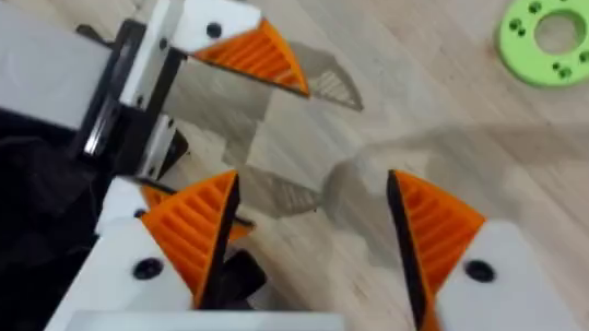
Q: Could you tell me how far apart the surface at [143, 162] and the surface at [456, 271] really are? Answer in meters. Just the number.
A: 0.233
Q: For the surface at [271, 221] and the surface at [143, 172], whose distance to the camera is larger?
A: surface at [271, 221]
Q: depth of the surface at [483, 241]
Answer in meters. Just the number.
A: 0.110
